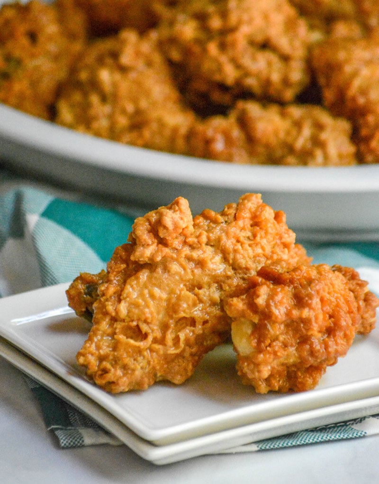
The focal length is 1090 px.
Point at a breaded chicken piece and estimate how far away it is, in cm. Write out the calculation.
Pixel: (175, 289)
Opposite edges: (84, 366), (270, 207)
Size in the image = sqrt((270 - 84)^2 + (366 - 207)^2) = 245 px
Physical size ≈ 8.8 cm
Depth = focal length * physical size / size in the image = 1090 * 8.8 / 245 = 39.2 cm
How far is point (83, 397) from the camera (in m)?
0.375
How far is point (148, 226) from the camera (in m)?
0.394
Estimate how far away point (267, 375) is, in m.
0.371
